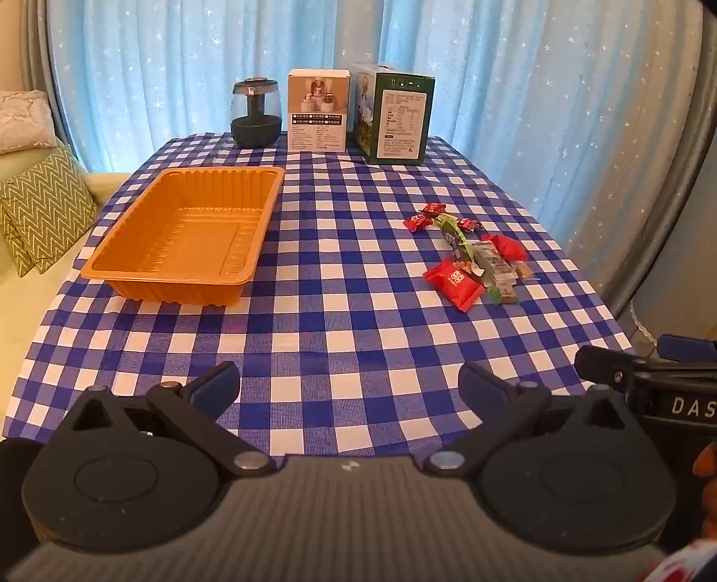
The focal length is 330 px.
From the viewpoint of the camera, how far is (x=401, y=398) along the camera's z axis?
0.292 meters

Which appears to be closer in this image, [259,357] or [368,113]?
[259,357]

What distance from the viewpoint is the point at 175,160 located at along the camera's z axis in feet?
2.183

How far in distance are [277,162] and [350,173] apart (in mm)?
162

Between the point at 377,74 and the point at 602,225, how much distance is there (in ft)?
3.501

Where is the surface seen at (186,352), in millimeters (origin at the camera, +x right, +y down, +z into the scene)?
(-166, 71, 308)

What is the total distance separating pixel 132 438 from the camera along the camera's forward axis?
2.24 inches

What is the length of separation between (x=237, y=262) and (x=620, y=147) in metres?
1.278

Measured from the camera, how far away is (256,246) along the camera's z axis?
0.342 m

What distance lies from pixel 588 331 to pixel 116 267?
614 mm

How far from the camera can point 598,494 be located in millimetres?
38

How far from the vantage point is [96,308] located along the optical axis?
0.331 metres

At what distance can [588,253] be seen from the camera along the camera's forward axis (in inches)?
43.91

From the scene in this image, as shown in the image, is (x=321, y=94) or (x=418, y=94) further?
(x=321, y=94)

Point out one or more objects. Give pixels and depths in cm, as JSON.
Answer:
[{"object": "tray", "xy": [188, 233], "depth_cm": 45.8}]

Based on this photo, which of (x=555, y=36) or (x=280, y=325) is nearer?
(x=280, y=325)

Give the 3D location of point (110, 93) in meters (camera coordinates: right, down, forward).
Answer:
(-0.937, -0.745, 0.899)

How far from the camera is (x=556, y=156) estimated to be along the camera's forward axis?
0.871 m
